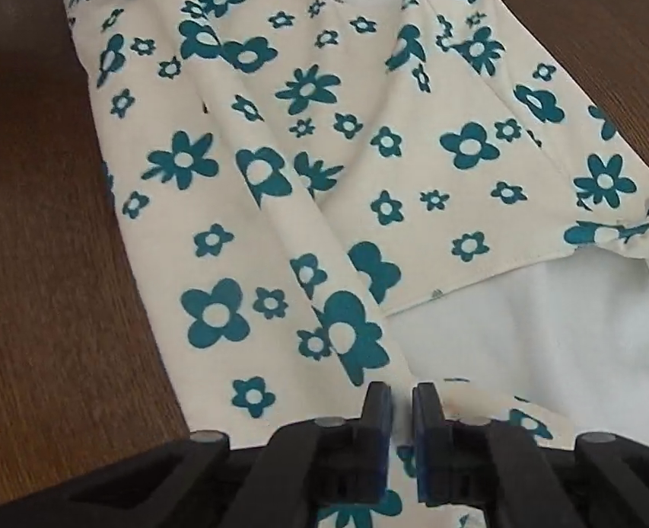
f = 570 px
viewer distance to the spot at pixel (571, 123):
261 mm
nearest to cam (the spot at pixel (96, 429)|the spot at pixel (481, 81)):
The spot at pixel (96, 429)
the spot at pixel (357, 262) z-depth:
225 mm
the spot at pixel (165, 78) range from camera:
254 mm
